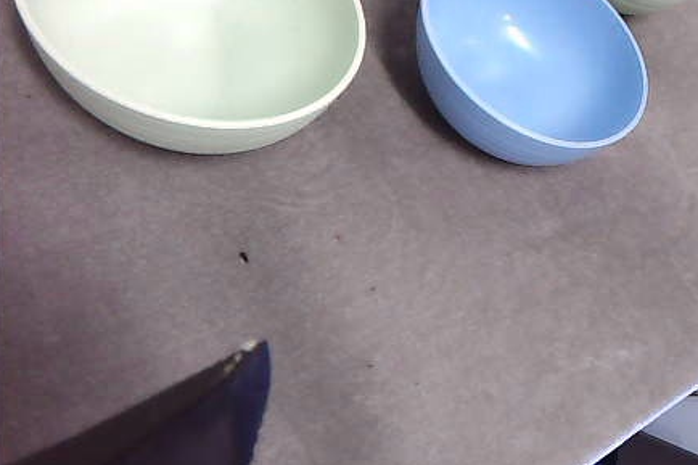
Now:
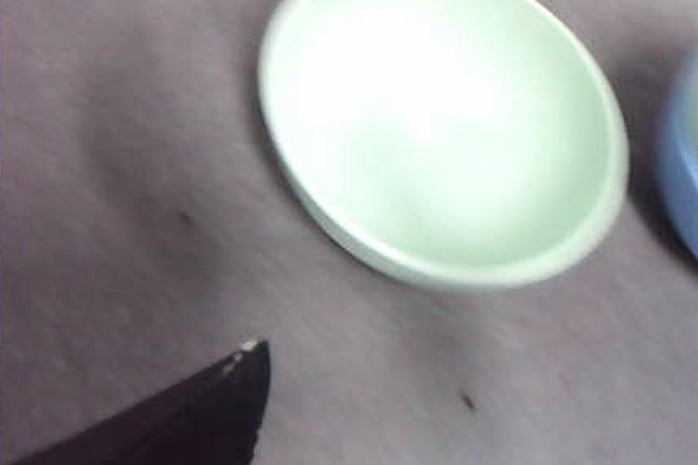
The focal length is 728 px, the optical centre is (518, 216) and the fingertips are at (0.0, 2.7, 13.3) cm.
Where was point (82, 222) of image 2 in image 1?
out of view
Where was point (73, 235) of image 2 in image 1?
out of view
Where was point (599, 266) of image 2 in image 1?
[372, 149]
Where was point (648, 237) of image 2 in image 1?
[418, 124]
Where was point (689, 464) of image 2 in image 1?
[456, 295]
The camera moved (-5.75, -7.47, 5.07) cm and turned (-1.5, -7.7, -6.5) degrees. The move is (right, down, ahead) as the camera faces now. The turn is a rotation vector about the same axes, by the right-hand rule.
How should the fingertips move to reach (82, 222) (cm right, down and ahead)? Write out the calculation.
Match in image 1: out of view, so can't triangulate
Depth ≈ 26.0 cm
Right of the camera ≈ -15.4 cm
Down from the camera ≈ 0.2 cm
From the fingertips = (right, down, depth) − fingertips = (-15.4, 0.2, 26.0) − (0.0, 2.7, 13.3) = (-15.4, -2.5, 12.7) cm
Between the fingers? no
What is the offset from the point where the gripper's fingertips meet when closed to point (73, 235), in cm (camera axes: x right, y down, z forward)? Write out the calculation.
Match in image 1: out of view, so can't triangulate
Depth ≈ 25.7 cm
Right of the camera = (x − centre x) × depth / focal length = (73 − 518) × 25.7 / 728 = -15.7 cm
Down from the camera = (y − centre y) × depth / focal length = (235 − 216) × 25.7 / 728 = 0.7 cm
From the fingertips = (right, down, depth) − fingertips = (-15.7, 0.7, 25.7) − (0.0, 2.7, 13.3) = (-15.7, -2.0, 12.4) cm
Between the fingers? no
